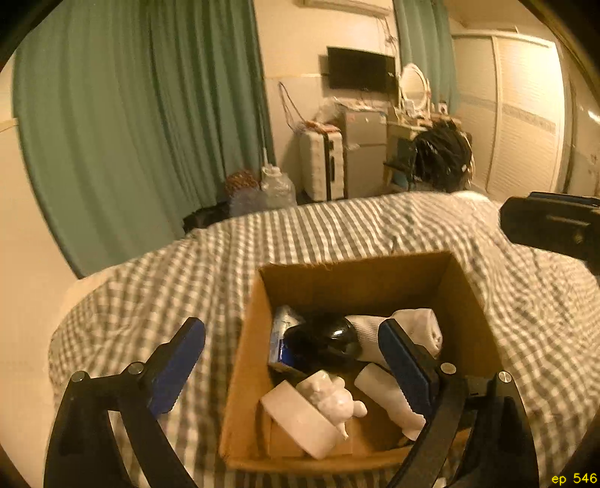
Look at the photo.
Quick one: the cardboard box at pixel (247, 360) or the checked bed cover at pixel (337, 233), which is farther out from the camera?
The checked bed cover.

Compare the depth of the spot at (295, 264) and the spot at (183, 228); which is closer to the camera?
The spot at (295, 264).

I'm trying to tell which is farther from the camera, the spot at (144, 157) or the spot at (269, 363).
The spot at (144, 157).

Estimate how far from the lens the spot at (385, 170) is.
1.492 meters.

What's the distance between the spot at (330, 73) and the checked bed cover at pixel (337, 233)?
1.983 meters.

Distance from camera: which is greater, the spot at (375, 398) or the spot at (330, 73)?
The spot at (330, 73).

